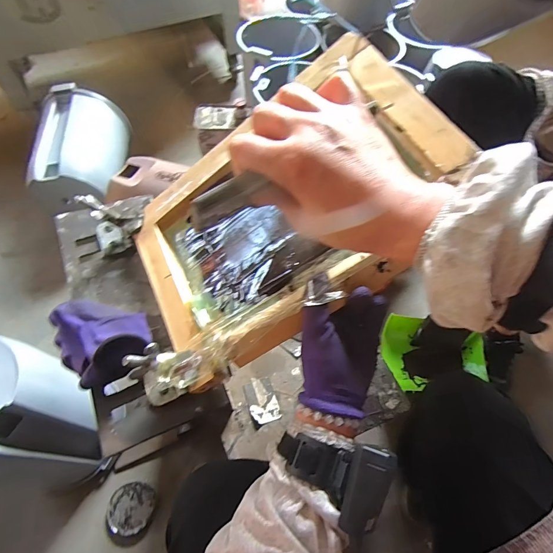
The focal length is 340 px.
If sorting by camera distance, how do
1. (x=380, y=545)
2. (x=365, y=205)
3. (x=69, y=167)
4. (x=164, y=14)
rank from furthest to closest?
(x=164, y=14) → (x=69, y=167) → (x=380, y=545) → (x=365, y=205)

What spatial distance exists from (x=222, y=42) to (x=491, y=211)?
1736 millimetres

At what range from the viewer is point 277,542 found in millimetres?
262

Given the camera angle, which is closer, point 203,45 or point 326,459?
point 326,459

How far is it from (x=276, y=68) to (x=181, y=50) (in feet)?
3.017

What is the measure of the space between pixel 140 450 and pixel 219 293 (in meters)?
0.659

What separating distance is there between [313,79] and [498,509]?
0.533 metres

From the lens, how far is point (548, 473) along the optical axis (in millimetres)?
362

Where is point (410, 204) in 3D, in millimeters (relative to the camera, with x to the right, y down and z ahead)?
(84, -44, 217)

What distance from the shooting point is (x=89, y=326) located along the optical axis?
402 millimetres

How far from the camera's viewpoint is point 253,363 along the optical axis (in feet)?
2.330

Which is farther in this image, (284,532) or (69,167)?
(69,167)

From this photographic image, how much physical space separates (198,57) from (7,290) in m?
1.364

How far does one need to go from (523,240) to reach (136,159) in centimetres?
106.8

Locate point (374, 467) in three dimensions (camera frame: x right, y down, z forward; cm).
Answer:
(8.1, 15.8, 27.0)

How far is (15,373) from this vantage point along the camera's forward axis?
1.914 feet

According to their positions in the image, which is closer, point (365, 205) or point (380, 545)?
point (365, 205)

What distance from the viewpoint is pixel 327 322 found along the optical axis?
0.327 metres

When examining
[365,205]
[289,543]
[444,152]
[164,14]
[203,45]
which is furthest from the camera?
[203,45]

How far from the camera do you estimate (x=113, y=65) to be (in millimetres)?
1610

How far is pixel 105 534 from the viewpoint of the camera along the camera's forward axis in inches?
29.10

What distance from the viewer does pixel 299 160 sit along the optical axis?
218mm

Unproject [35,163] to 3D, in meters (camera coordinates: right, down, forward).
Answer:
(-0.676, -0.312, 1.018)
